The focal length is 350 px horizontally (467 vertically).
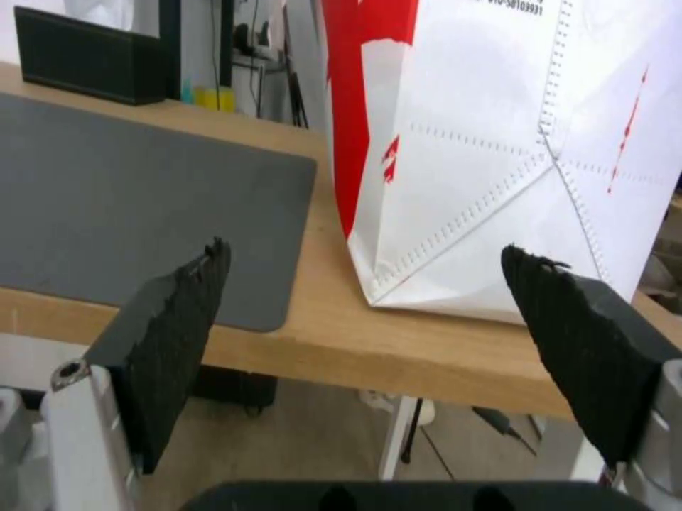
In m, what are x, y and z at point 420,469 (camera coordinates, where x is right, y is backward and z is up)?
(0.259, -1.118, -0.522)

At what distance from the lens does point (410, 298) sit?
0.238 metres

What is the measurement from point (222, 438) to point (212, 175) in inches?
33.90

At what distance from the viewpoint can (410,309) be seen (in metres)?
0.242

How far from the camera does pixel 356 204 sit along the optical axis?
0.826 ft

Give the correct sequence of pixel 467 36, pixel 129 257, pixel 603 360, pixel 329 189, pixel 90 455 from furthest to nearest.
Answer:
pixel 329 189 > pixel 129 257 > pixel 467 36 > pixel 603 360 > pixel 90 455

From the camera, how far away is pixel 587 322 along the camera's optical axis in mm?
91

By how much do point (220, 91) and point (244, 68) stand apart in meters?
0.774

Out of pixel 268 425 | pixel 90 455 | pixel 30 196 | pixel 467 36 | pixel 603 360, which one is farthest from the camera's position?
pixel 268 425

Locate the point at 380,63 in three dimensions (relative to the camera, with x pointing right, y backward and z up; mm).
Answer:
(25, -223, 93)

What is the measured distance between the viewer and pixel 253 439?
1.096 metres

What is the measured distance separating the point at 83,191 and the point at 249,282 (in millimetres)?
189

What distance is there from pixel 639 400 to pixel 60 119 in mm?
622

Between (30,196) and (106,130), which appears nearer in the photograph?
(30,196)

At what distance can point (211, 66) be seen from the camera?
3.897 feet

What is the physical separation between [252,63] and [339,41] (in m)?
1.776

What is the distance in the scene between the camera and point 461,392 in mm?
218

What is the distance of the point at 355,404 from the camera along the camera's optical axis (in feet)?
4.260

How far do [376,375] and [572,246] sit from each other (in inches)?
5.82

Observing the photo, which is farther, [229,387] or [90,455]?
[229,387]

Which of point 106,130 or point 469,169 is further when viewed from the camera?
point 106,130

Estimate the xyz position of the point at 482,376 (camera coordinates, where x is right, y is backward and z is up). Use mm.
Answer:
(89, -216, -57)

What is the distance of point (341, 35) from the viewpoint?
0.254 meters
